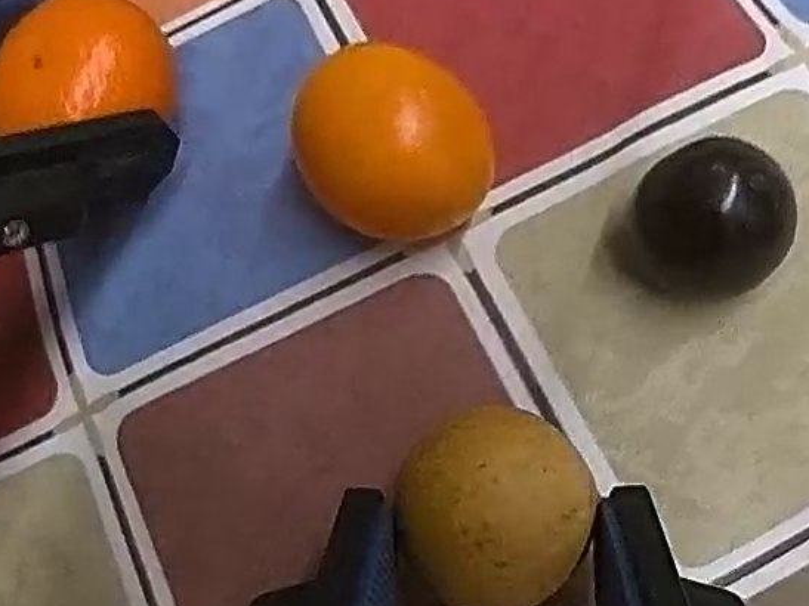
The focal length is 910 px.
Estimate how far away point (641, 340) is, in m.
0.149
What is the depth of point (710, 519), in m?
0.137
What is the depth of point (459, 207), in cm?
14.6
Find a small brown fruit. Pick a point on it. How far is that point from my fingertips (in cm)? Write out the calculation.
Where the fingertips would meet: at (501, 521), depth ≈ 12.9 cm
Small brown fruit: at (497, 510), depth ≈ 11.0 cm
Forward = object depth − fingertip depth = 11.0 − 12.9 = -1.9 cm
Right of the fingertips ≈ -0.1 cm
Down from the fingertips ≈ -0.7 cm
Straight-line distance = √(forward² + right² + down²) = √((-1.9)² + (-0.1)² + (-0.7)²) = 2.0 cm
